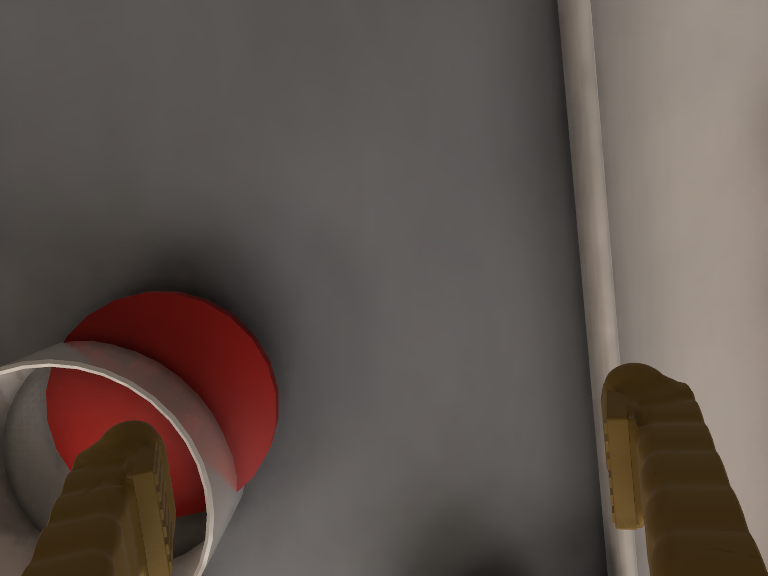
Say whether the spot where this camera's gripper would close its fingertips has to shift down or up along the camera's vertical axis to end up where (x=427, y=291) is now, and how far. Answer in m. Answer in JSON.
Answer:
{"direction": "up", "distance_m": 0.052}

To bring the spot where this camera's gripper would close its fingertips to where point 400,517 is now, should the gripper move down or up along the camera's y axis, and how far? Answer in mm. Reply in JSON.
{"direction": "down", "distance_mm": 67}

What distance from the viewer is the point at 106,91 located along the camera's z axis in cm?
33.7

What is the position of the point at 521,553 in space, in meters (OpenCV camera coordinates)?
(0.073, 0.141, 0.362)

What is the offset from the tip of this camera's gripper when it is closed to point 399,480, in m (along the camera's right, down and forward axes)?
(0.008, 0.047, 0.131)

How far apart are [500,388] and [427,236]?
0.087 m

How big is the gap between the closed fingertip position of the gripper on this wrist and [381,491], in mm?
142

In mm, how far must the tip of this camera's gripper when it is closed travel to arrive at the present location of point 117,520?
89

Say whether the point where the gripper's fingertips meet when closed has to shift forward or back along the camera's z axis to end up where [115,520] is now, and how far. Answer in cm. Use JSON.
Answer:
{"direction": "back", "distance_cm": 6.2}

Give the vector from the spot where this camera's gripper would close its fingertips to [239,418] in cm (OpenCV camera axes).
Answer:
(-6.8, 0.7, 8.8)

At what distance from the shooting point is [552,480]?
357 millimetres

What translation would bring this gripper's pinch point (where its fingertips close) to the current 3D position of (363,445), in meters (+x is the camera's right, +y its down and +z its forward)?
(-0.011, 0.028, 0.129)

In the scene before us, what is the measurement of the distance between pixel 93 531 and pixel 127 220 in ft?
0.715

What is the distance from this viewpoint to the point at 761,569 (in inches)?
4.33

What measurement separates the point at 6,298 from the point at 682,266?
1.123ft

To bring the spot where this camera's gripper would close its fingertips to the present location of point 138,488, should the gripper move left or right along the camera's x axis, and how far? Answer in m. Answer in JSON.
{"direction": "left", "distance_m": 0.068}

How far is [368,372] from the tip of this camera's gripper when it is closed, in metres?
0.125

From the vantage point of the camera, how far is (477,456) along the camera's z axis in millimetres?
356

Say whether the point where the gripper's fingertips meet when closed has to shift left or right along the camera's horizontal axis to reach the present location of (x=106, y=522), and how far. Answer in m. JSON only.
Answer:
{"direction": "left", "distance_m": 0.066}

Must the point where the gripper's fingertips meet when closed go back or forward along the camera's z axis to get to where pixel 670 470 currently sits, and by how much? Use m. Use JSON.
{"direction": "back", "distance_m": 0.076}
